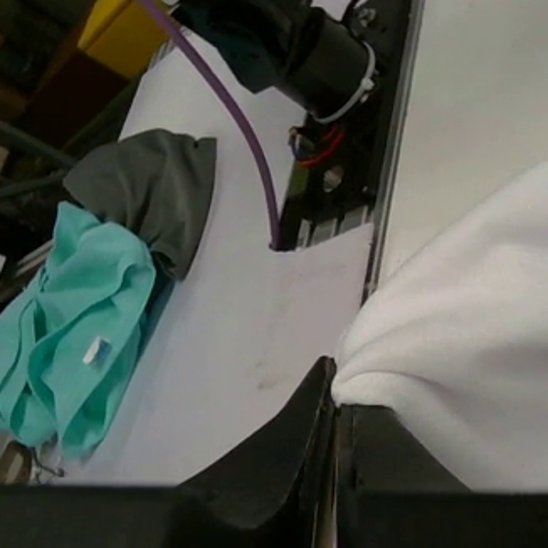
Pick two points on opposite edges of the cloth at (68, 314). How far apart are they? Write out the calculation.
Physical size ≈ 22.8 cm
Opposite edges: (14, 436), (109, 224)
Size in pixels = sqrt((109 - 14)^2 + (436 - 224)^2) = 232 px
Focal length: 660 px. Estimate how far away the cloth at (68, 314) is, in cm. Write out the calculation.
Depth = focal length * physical size / size in pixels = 660 * 22.8 / 232 = 64.9 cm
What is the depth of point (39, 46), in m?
4.360
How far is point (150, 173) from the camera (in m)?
0.675
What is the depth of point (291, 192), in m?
0.502
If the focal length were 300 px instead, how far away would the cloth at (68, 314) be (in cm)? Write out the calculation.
Depth = focal length * physical size / size in pixels = 300 * 22.8 / 232 = 29.5 cm
